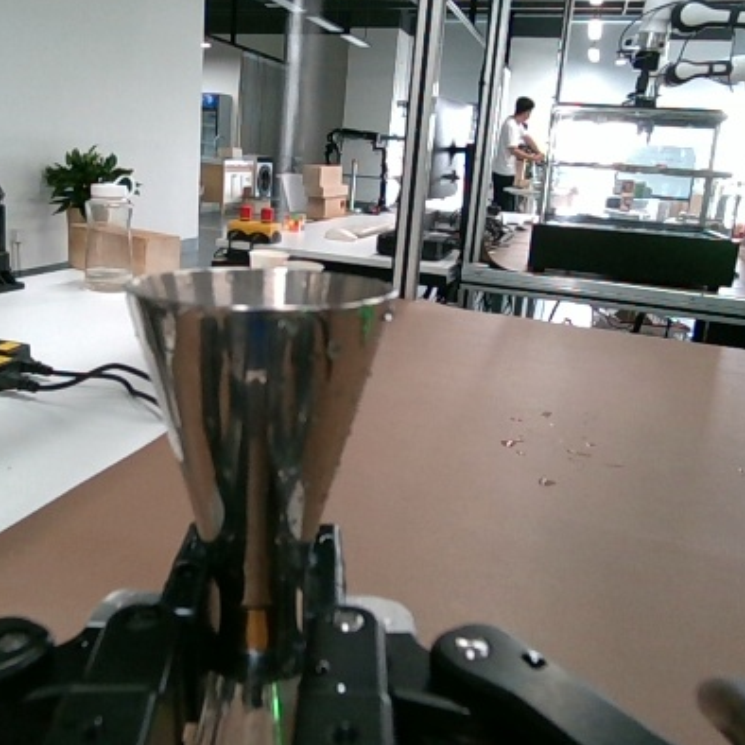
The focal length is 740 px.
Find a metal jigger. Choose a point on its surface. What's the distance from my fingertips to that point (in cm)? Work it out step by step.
Where the fingertips would meet: pixel (262, 591), depth ≈ 16.4 cm
Metal jigger: pixel (258, 354), depth ≈ 10.7 cm
Forward = object depth − fingertip depth = 10.7 − 16.4 = -5.7 cm
Right of the fingertips ≈ 0.3 cm
Down from the fingertips ≈ -5.6 cm
Total distance = √(forward² + right² + down²) = √((-5.7)² + 0.3² + (-5.6)²) = 8.0 cm
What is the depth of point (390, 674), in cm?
10.9
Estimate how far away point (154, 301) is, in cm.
11.1
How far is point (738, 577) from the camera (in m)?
0.51
